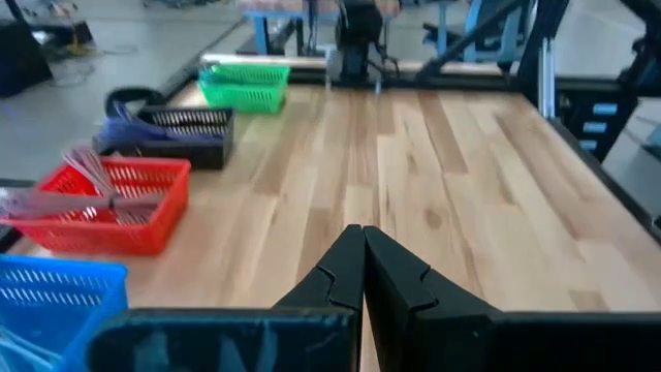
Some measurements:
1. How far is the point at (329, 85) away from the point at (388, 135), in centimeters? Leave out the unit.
22.5
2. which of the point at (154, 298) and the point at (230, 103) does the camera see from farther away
point at (230, 103)
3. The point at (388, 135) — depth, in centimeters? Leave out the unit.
57.2
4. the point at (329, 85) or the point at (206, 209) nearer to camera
point at (206, 209)
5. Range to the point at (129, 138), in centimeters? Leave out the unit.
44.0
